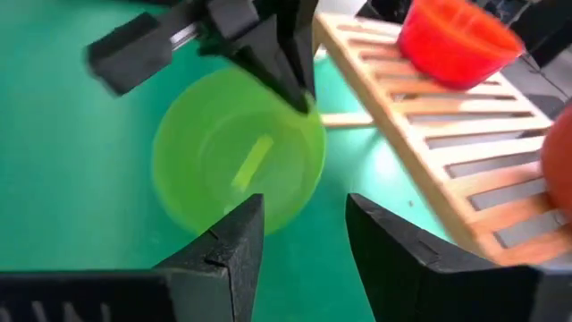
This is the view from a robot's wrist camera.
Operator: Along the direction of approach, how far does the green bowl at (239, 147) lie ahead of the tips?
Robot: The green bowl at (239, 147): 10.6 centimetres.
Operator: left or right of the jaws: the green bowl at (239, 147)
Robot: Easy: left.
